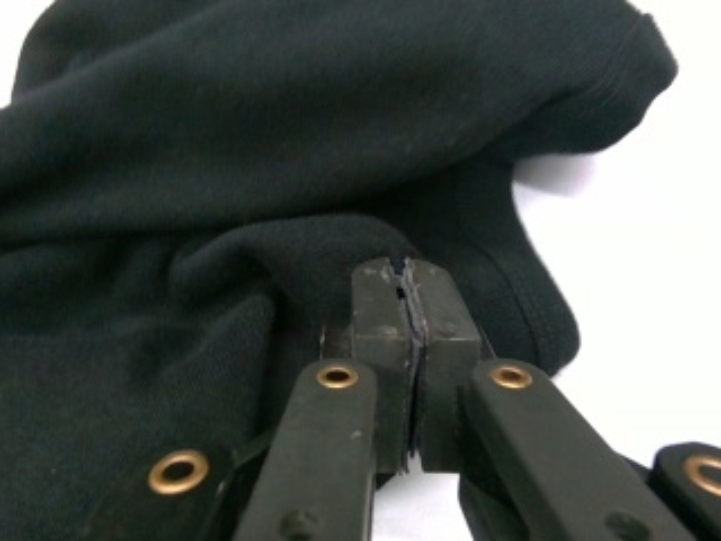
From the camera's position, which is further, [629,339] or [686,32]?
[686,32]

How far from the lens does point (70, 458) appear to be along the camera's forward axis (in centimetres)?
10.3

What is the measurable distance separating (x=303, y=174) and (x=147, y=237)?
0.056 m

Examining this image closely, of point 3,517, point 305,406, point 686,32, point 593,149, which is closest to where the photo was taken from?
point 305,406

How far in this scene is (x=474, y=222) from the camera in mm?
150

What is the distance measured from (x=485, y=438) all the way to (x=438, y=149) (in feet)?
0.304

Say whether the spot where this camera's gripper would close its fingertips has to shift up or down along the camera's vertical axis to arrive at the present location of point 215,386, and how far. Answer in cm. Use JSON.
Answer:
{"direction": "down", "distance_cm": 2.2}

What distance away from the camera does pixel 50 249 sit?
5.94 inches

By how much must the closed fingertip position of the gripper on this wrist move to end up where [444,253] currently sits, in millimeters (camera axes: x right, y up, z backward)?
(17, 11, -31)

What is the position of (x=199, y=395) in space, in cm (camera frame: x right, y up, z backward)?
(-3.9, -3.0, -11.9)

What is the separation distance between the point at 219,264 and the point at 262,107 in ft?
0.155

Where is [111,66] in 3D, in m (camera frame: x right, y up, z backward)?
(-0.071, 0.058, -0.138)

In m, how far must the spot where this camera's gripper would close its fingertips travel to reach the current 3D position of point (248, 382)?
0.042

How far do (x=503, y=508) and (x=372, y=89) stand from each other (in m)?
0.104

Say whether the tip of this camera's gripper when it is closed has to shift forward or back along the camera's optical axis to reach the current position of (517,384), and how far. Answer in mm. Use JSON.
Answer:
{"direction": "back", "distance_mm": 43}

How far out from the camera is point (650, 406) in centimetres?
14.0

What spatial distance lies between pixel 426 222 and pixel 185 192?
7.3 cm

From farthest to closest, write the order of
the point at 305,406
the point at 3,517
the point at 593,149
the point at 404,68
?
the point at 593,149 > the point at 404,68 > the point at 3,517 > the point at 305,406

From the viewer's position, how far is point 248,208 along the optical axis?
0.464ft

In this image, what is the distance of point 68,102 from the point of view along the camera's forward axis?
0.446 ft

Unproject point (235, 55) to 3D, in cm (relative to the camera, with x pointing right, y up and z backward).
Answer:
(-3.5, 6.0, -13.6)

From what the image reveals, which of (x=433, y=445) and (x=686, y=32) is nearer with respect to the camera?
(x=433, y=445)

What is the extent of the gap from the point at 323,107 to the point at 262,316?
6.0 centimetres

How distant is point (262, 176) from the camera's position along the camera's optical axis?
0.457ft

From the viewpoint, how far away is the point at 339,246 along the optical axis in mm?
125

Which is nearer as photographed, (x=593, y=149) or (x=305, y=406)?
(x=305, y=406)

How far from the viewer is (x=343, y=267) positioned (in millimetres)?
122
